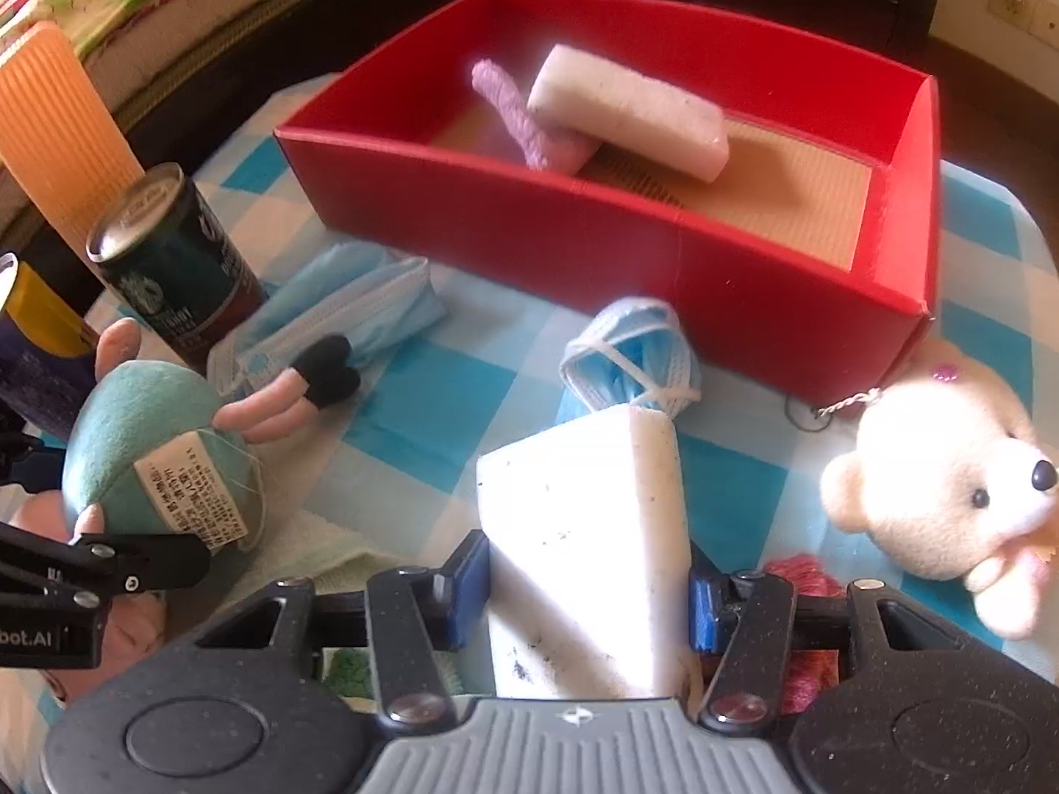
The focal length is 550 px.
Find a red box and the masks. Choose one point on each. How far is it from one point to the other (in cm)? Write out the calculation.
Red box: at (646, 239), depth: about 17.0 cm
Masks: at (631, 356), depth: about 17.8 cm
Offset in the image plane: about 3.8 cm
Depth offset = 17.8 - 17.0 = 0.8 cm
Distance = sqrt(offset in the image plane^2 + depth offset^2) = sqrt(3.8^2 + 0.8^2) = 3.9 cm
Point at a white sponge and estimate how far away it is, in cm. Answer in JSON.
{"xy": [584, 540], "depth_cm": 11.6}
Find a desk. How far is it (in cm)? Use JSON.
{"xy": [440, 409], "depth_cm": 21.4}
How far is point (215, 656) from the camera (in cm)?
5.8
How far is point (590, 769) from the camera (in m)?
0.048
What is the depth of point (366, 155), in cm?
19.7
